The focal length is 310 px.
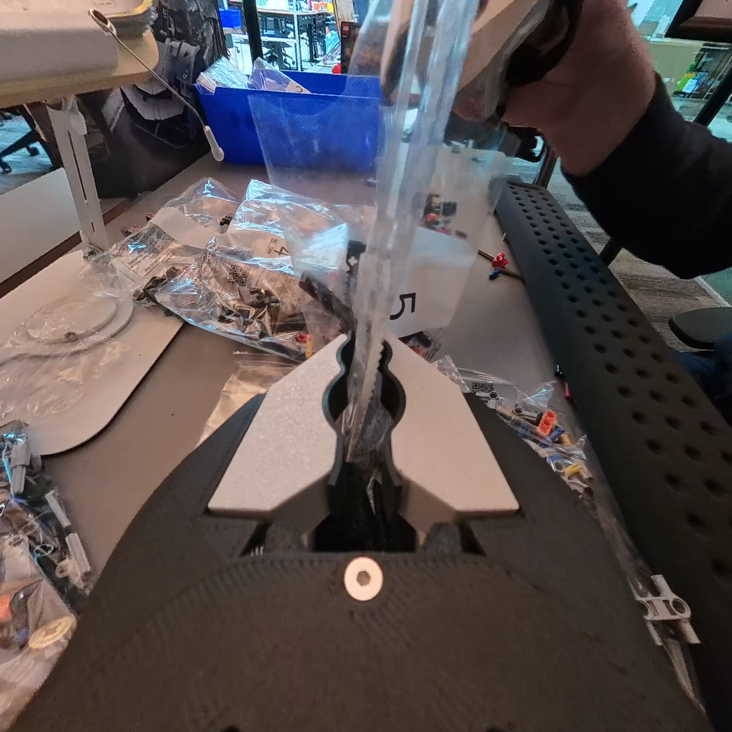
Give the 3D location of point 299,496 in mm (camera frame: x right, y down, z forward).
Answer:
(-14, 28, 66)

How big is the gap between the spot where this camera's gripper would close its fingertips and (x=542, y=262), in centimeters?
28.0

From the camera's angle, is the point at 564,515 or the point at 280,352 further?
the point at 280,352

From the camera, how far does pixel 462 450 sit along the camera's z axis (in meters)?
0.08

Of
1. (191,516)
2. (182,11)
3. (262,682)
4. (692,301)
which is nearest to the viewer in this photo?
(262,682)

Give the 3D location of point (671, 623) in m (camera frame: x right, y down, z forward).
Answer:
(0.139, 0.117, 0.140)

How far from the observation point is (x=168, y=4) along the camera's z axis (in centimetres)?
43.6

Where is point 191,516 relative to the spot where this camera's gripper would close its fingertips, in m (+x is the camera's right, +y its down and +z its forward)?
(-0.035, 0.046, -0.090)

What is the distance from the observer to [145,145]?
42.8 centimetres

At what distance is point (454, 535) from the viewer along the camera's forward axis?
5.8 centimetres

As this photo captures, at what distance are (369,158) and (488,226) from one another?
1.145 ft

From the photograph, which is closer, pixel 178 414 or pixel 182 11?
pixel 178 414

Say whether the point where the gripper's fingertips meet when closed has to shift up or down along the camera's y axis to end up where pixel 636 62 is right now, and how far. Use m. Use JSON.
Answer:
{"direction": "up", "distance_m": 0.189}

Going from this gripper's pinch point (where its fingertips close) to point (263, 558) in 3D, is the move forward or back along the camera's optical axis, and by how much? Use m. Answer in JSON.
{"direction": "back", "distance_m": 0.100}

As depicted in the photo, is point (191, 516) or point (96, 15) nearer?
point (191, 516)

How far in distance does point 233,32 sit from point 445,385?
4.90 metres

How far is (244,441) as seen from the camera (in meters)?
0.08

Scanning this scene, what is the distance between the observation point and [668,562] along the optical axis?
6.10 inches

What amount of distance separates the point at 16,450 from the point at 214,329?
0.13 meters

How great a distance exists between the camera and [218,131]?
0.50 m

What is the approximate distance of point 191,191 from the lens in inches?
14.91

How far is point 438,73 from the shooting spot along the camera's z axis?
67mm

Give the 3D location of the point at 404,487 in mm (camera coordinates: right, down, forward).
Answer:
(9, 27, 69)

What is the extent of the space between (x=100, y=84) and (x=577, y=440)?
0.40 metres

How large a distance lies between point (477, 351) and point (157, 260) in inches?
12.53

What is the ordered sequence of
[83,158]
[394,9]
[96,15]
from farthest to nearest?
[83,158]
[96,15]
[394,9]

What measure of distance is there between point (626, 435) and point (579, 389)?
0.147 feet
